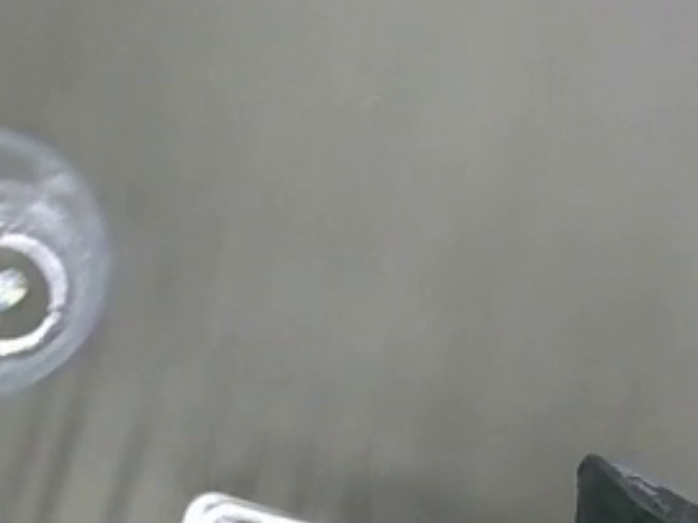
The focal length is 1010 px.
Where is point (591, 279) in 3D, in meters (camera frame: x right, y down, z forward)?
(0.104, 0.009, 0.445)

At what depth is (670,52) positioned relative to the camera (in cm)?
47.0

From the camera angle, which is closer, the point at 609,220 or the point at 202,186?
the point at 202,186

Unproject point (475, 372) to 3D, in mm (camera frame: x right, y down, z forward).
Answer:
(53, 47, 428)

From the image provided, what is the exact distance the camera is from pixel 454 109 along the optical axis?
443 millimetres

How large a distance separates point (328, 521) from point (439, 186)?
14.8cm

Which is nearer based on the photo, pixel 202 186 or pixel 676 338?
pixel 202 186

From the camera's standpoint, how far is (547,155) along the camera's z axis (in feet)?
1.473

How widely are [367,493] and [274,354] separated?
69 millimetres

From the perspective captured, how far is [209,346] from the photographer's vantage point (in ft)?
1.330

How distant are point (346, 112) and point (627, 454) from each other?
190 mm

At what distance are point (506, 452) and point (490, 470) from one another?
0.033 ft

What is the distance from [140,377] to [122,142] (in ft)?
0.314

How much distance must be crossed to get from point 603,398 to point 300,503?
14.0cm

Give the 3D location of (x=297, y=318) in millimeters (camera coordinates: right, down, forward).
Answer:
(-22, 24, 415)

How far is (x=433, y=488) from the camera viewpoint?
0.417 m

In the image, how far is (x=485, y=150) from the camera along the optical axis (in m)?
0.443

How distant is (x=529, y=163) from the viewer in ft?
1.466

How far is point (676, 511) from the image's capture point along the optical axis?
119 mm

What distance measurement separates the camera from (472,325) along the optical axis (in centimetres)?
43.1
